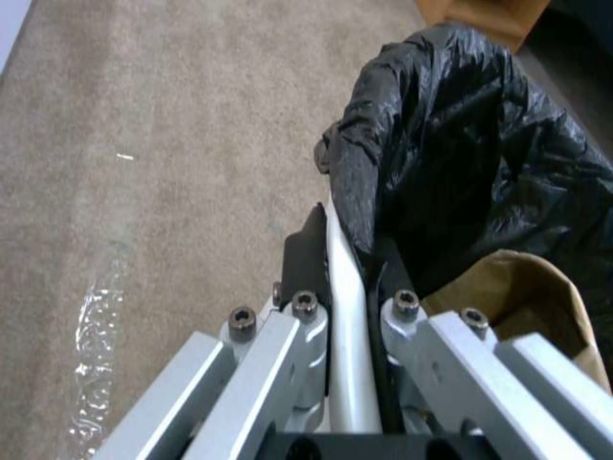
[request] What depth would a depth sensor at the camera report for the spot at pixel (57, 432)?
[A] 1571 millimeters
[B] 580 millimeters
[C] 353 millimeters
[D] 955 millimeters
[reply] C
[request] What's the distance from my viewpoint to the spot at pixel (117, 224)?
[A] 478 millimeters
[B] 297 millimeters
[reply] A
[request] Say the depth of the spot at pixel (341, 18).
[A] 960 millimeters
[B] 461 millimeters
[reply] A
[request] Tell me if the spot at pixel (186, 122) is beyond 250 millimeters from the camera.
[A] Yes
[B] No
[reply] A
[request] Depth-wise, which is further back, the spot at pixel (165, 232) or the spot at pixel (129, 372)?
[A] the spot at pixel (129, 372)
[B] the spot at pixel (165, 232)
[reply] B
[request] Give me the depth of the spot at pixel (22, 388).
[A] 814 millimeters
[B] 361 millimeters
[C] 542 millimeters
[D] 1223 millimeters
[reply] B
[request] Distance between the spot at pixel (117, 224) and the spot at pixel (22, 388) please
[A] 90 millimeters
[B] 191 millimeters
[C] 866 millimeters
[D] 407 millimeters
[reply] B
